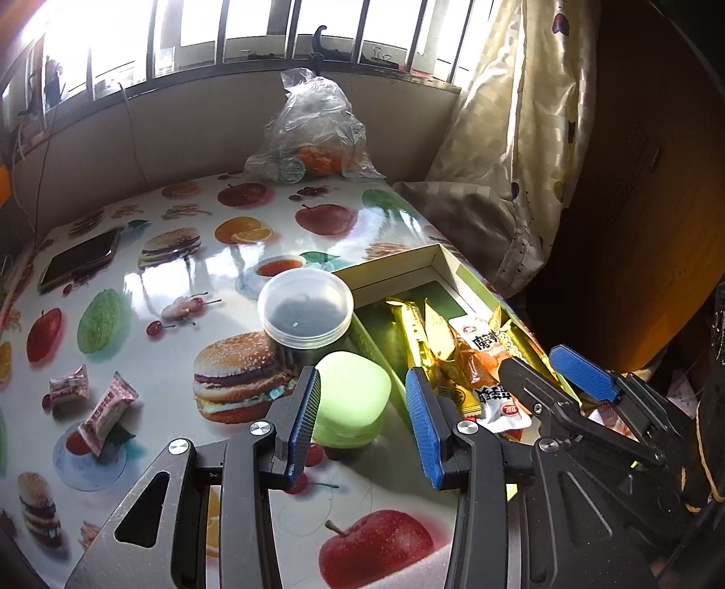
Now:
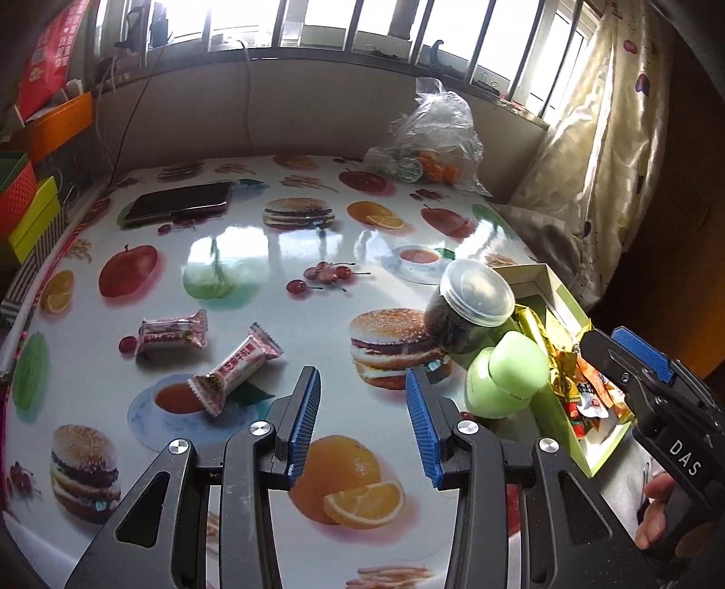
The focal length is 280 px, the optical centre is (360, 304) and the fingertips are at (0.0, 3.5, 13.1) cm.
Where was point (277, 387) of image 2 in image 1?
[137, 427]
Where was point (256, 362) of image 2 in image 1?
[116, 407]
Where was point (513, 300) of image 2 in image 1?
[352, 310]
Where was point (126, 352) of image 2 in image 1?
[46, 408]
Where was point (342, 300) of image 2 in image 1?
[190, 334]
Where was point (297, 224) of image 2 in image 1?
[165, 261]
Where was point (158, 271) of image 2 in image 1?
[62, 331]
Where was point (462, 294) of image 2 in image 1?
[274, 317]
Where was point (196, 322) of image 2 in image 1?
[80, 376]
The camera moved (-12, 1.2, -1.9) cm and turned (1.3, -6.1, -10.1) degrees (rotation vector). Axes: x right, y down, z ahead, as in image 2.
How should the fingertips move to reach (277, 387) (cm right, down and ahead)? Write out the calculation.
Same point in image 1: (137, 427)
Lens distortion: too large to triangulate
Estimated depth ~ 19.5 cm
Right of the camera ~ -6.2 cm
Down from the camera ~ 6.2 cm
Offset = (right, down, depth) - fingertips = (-6.2, 6.2, 19.5) - (0.0, 3.5, 13.1) = (-6.2, 2.7, 6.4) cm
Would closing now pinch that exact spot? no
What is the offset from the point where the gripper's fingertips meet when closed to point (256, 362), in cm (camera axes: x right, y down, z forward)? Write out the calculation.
Same point in image 1: (116, 407)
Lens distortion: too large to triangulate
Estimated depth ~ 19.1 cm
Right of the camera ~ -7.6 cm
Down from the camera ~ 4.2 cm
Offset = (right, down, depth) - fingertips = (-7.6, 4.2, 19.1) - (0.0, 3.5, 13.1) = (-7.6, 0.7, 6.0) cm
Would closing now pinch that exact spot? no
